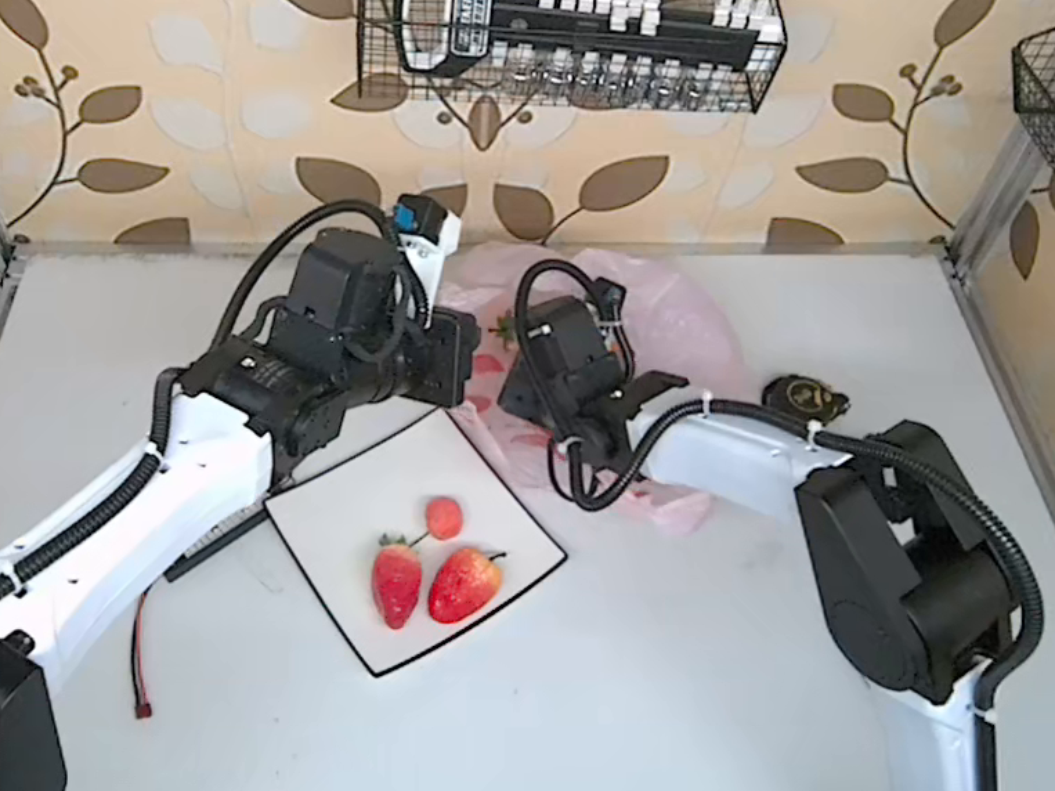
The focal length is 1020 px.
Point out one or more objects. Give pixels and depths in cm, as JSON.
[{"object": "black socket set tool", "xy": [451, 8], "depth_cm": 85.6}]
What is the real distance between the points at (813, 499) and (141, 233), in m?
0.927
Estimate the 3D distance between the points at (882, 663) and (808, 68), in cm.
71.1
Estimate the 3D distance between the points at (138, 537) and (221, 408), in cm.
9.7
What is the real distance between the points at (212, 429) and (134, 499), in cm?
6.5
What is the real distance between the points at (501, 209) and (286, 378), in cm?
68.0
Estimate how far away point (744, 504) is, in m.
0.652
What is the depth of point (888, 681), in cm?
56.0
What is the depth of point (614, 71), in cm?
88.8
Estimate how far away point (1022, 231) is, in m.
1.181
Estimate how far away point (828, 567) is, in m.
0.563
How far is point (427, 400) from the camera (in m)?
0.735
